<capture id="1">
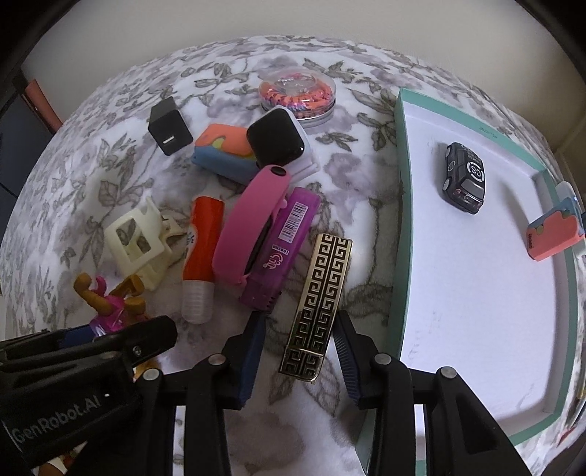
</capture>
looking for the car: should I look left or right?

Right

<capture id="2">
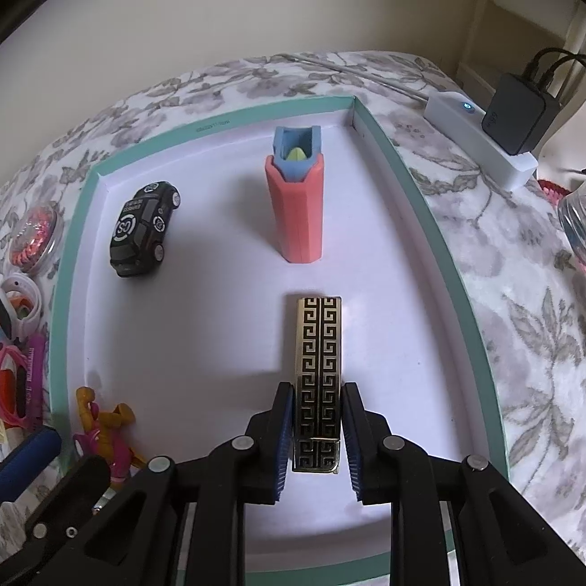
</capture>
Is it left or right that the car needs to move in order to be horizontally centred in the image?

Right

